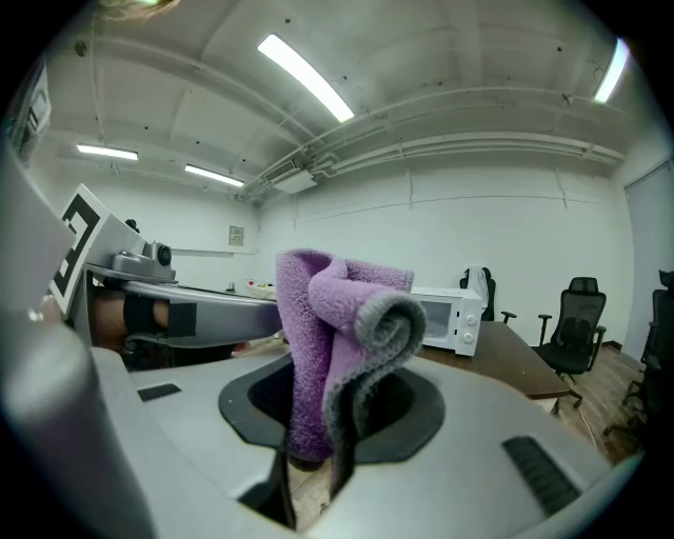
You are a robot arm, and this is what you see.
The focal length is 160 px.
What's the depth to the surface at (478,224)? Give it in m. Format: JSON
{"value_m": 1.76}
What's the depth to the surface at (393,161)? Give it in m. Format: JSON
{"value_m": 2.45}
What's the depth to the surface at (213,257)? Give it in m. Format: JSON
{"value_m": 3.70}
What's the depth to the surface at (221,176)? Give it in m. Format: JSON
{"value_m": 2.41}
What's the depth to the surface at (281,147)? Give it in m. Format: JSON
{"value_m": 2.70}
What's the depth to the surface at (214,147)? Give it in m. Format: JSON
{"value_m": 2.29}
